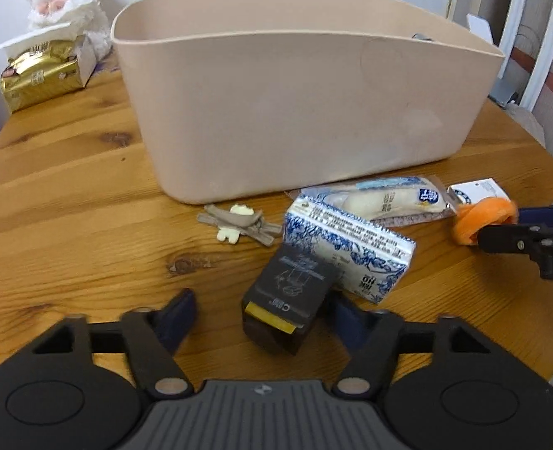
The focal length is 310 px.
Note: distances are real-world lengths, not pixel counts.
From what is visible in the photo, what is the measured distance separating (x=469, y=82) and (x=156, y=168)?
221 millimetres

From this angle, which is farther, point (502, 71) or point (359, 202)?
point (502, 71)

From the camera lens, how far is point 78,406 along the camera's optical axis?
0.046 meters

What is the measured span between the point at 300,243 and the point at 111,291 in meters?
0.114

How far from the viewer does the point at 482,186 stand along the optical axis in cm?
22.2

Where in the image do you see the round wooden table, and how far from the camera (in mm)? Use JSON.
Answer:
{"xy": [55, 208], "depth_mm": 202}

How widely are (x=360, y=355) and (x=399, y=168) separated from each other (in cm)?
20.7

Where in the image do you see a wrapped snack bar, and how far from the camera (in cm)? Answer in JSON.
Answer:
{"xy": [383, 199], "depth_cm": 19.4}

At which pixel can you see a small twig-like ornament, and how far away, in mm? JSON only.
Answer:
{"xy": [238, 224], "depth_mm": 192}

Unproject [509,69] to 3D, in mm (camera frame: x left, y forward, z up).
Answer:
(-660, 606, 431)

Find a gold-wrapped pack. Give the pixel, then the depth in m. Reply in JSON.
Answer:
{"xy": [40, 78], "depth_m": 0.297}

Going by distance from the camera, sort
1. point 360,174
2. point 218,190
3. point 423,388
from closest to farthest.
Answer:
point 423,388, point 218,190, point 360,174

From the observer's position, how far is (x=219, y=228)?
0.638 feet

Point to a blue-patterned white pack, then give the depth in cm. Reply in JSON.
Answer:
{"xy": [350, 249], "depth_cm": 14.0}

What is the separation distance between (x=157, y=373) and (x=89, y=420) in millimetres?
22

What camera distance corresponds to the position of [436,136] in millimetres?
214

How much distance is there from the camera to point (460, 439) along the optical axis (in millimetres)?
39

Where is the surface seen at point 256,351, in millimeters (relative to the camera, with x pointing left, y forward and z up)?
(10, 149, -64)

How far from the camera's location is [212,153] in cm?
16.5

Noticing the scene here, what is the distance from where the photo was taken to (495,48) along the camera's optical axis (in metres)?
0.184

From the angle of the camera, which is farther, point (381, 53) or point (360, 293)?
point (360, 293)

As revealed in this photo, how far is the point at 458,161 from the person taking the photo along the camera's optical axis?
267 millimetres

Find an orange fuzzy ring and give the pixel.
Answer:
(483,220)
